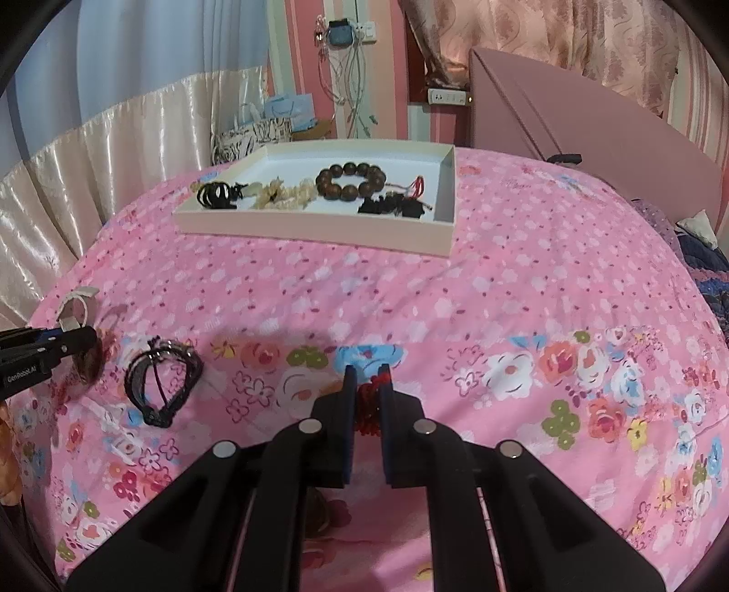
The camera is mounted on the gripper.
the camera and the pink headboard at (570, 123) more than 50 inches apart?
Nope
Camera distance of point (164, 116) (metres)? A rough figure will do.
Estimated at 0.44 metres.
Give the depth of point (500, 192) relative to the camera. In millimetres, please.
Approximately 310 millimetres.
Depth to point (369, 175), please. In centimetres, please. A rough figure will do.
Looks like 33 centimetres.
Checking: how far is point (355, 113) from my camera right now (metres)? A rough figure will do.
It's roughly 0.94 metres from the lens.
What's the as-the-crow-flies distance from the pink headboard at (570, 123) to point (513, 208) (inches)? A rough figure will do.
Best guess: 37 inches.
